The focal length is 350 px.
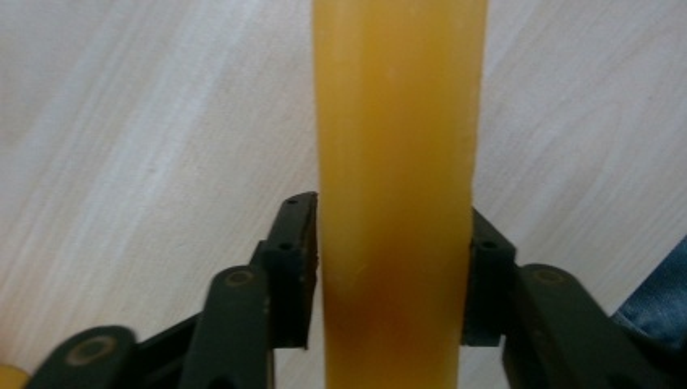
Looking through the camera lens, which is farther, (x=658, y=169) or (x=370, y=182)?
(x=658, y=169)

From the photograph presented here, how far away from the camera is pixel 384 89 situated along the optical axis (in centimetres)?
6.1

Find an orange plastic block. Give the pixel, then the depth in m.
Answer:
[397,162], 0.064 m

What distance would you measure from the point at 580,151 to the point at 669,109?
0.036m

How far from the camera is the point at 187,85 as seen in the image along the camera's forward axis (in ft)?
0.414

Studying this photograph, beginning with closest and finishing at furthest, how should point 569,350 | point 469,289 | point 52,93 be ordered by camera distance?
point 569,350 < point 469,289 < point 52,93

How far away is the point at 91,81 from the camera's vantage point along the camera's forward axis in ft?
0.408

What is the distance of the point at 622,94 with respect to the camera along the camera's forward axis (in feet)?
0.436

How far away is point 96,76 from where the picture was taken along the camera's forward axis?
12.4 centimetres

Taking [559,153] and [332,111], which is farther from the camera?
[559,153]

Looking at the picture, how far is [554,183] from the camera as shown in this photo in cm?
14.0

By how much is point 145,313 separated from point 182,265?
0.091ft

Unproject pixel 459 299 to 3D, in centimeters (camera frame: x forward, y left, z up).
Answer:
(7.6, -2.5, -2.3)

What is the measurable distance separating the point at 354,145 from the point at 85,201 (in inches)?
4.86

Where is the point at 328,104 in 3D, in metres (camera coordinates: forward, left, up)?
(0.065, 0.003, 0.017)

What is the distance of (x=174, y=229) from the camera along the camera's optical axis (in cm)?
13.8

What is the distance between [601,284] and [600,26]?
10.4cm

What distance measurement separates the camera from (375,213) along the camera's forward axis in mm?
66
